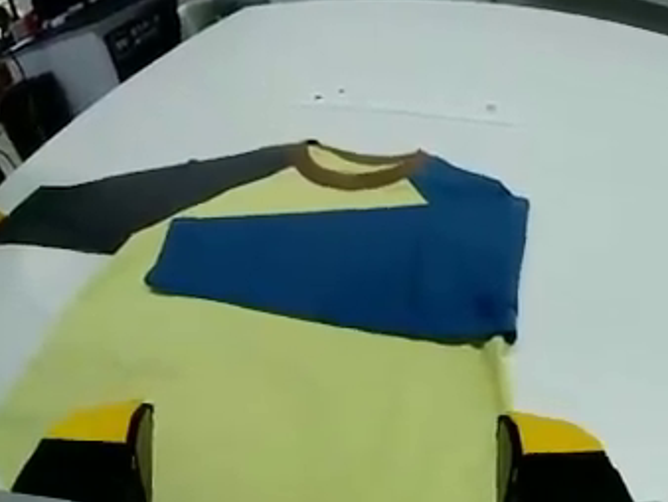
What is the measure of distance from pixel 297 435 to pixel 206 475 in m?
0.062

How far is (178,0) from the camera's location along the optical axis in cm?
197.4

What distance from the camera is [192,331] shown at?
293 millimetres

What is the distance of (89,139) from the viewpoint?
56.7cm

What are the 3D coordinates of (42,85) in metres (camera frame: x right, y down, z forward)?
(-1.709, -0.947, 1.864)

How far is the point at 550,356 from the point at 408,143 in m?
0.272

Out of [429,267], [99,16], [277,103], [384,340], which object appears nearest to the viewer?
[384,340]

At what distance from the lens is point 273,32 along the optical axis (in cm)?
80.1

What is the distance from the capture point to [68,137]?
0.596m

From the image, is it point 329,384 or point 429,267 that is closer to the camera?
point 329,384

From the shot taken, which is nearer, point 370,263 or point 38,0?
point 370,263

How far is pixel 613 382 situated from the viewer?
220 millimetres

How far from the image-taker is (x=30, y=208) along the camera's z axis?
449 millimetres

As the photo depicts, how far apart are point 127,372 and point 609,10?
2.721m

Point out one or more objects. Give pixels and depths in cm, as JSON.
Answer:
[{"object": "brown collar", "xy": [356, 165], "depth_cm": 40.7}, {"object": "big white table", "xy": [649, 184], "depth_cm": 34.1}, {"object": "dark grey sleeve", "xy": [105, 210], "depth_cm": 41.6}]

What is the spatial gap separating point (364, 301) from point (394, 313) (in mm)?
23

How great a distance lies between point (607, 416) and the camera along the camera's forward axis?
0.206 metres

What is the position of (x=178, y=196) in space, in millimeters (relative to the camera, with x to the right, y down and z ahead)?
(-162, -56, 412)
